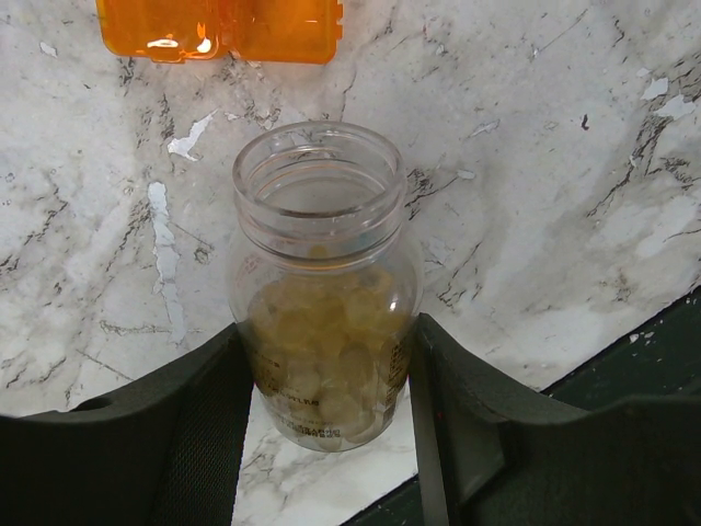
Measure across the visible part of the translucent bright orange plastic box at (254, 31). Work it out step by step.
Actual span ≈ 5.8 cm
Endpoints: (102, 31), (341, 31)
Apparent span = 341 - 102 = 239 px
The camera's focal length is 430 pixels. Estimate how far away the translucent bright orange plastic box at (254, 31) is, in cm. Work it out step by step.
Distance from the camera = focal length · actual span / apparent span = 430 · 5.8 / 239 = 10.4 cm
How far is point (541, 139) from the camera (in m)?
0.144
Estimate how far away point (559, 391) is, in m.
0.193
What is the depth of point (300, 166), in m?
0.105
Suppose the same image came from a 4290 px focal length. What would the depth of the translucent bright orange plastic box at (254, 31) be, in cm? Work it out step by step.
Distance from the camera = focal length · actual span / apparent span = 4290 · 5.8 / 239 = 104.1 cm
